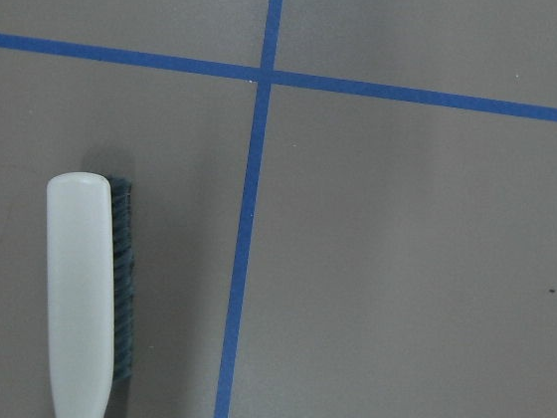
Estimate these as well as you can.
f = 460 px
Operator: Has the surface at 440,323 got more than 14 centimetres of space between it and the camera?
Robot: Yep.
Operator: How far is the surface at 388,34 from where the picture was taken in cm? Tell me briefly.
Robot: About 34.2 centimetres from the camera.
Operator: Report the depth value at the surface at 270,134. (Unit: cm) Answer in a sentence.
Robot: The camera is 33.8 centimetres from the surface at 270,134.
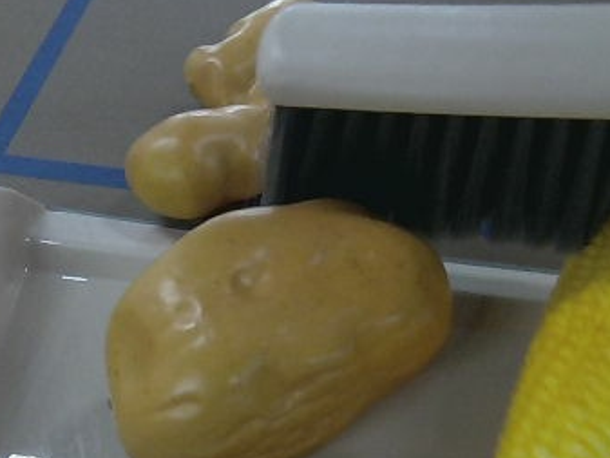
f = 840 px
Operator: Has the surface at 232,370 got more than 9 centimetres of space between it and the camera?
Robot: Yep.
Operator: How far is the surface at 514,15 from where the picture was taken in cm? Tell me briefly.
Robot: About 18.3 centimetres from the camera.
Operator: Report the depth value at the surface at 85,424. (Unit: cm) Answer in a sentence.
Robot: The camera is 23.0 centimetres from the surface at 85,424.
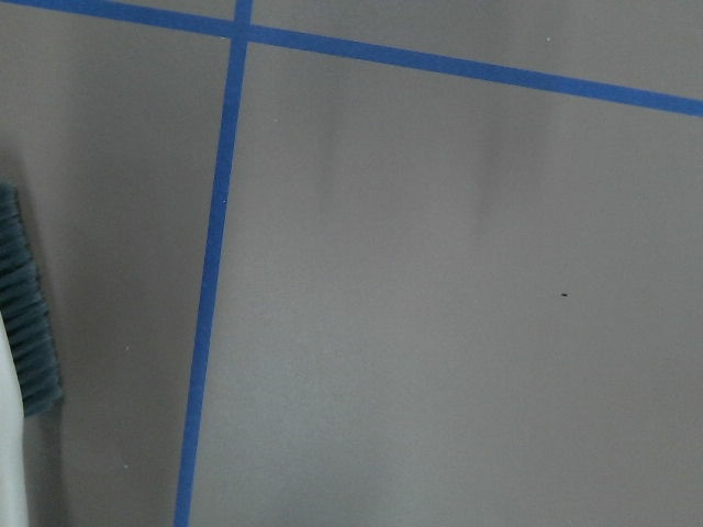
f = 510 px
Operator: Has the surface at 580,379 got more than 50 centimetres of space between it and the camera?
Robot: Nope.
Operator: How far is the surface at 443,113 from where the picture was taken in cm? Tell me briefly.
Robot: About 32.0 centimetres from the camera.
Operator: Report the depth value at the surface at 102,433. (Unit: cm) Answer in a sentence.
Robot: The camera is 33.8 centimetres from the surface at 102,433.
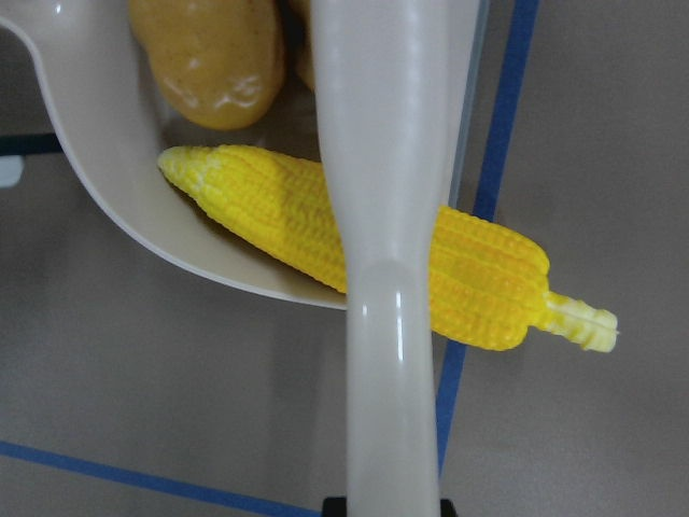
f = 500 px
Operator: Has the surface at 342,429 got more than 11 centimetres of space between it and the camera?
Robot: Yep.
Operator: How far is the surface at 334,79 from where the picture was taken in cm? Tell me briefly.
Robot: About 14.7 centimetres from the camera.
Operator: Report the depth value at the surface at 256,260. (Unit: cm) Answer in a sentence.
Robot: The camera is 22.4 centimetres from the surface at 256,260.
